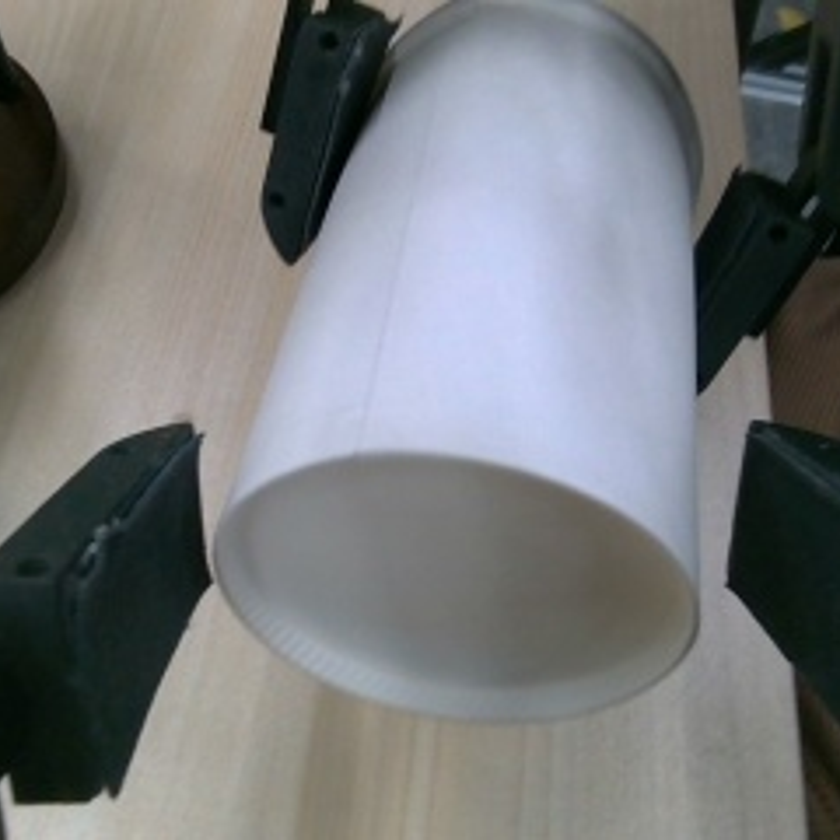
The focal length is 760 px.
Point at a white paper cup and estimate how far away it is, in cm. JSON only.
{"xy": [453, 537], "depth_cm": 7.7}
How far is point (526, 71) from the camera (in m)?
0.11
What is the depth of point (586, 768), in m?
0.16
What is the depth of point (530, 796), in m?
0.16
